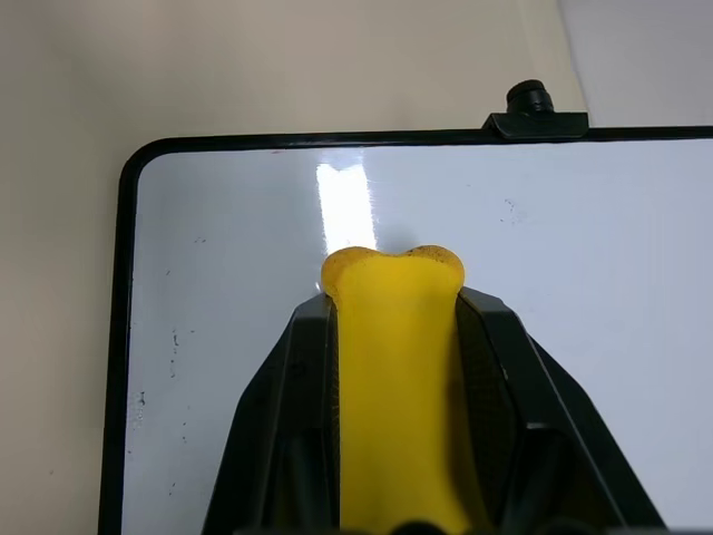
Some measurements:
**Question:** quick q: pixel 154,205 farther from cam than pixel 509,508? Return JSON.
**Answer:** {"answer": true}

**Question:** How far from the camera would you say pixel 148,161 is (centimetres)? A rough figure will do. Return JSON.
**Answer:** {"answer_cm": 11}

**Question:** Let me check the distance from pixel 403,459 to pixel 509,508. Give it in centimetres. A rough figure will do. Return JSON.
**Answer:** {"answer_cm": 2}

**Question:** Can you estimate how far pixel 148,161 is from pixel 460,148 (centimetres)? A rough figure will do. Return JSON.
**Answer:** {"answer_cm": 8}

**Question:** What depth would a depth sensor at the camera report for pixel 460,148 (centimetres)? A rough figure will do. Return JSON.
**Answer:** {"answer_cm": 12}

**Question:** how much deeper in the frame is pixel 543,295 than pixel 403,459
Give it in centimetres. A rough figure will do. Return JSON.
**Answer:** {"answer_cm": 3}

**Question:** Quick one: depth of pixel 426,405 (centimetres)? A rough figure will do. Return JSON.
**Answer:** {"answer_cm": 9}

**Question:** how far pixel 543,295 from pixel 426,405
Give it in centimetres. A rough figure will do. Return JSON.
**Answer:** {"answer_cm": 5}

